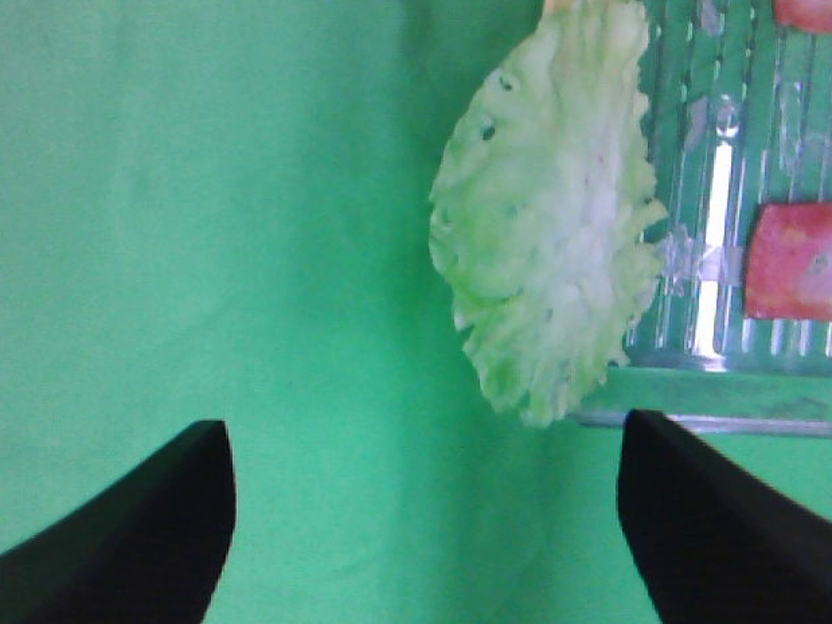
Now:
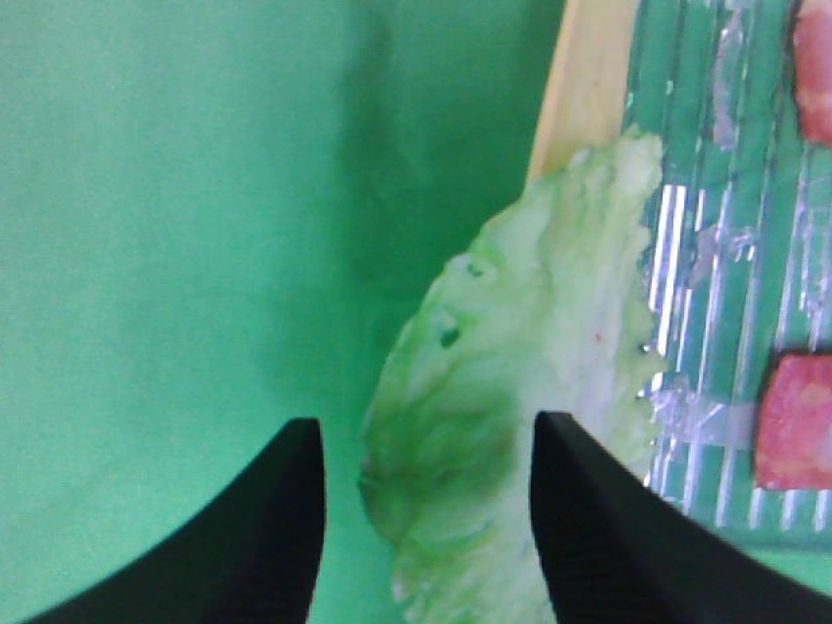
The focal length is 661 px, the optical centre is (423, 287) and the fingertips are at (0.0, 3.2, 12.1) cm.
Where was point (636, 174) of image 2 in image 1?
[626, 29]
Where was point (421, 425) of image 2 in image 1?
[471, 199]
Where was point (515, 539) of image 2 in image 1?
[541, 305]
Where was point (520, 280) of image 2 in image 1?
[538, 96]
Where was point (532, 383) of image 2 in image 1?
[551, 184]
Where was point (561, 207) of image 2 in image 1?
[565, 42]
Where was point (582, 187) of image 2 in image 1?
[581, 29]
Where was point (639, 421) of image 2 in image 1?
[643, 255]
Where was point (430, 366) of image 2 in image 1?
[476, 153]
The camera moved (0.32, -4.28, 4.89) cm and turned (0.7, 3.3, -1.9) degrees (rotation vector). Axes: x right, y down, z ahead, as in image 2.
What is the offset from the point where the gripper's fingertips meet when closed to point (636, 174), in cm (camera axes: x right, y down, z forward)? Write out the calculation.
Match in image 1: (626, 29)
Lens distortion: small
Corrected for the turn = (626, 29) rotated by (-0.7, -3.3, 1.9) degrees = (592, 48)
Disparity in y = 48 − 174 = -126 px
Pixels from centre = 48 − 287 = -239 px
Depth = (focal length × move down − pixels from centre × move ahead) / disparity = (661 × (-4.28) − (-239) × 4.89) / (-126) = (-2829.08 − (-1168.71)) / (-126) = -1660.37 / (-126) = 13.2 cm
Right of the camera = (x − centre x) × depth / focal length = (636 − 423) × 13.2 / 661 = 4.3 cm
Down from the camera = (y − centre y) × depth / focal length = (174 − 287) × 13.2 / 661 = -2.3 cm
Offset = (right, down, depth) − fingertips = (4.3, -2.3, 13.2) − (0.0, 3.2, 12.1) = (4.3, -5.5, 1.1) cm
Would the fingertips close on that exact spot? no
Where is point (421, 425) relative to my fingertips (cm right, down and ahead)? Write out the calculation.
Match in image 1: (471, 199)
Lens distortion: small
Corrected for the turn = (471, 199) rotated by (-0.7, -3.3, 1.9) degrees = (436, 208)
Disparity in y = 208 − 425 = -217 px
Pixels from centre = 208 − 287 = -79 px
Depth = (focal length × move down − pixels from centre × move ahead) / disparity = (661 × (-4.28) − (-79) × 4.89) / (-217) = (-2829.08 − (-386.31)) / (-217) = -2442.77 / (-217) = 11.3 cm
Right of the camera = (x − centre x) × depth / focal length = (421 − 423) × 11.3 / 661 = 0.0 cm
Down from the camera = (y − centre y) × depth / focal length = (425 − 287) × 11.3 / 661 = 2.4 cm
Offset = (right, down, depth) − fingertips = (0.0, 2.4, 11.3) − (0.0, 3.2, 12.1) = (0.0, -0.8, -0.8) cm
Would the fingertips close on that exact spot? maybe
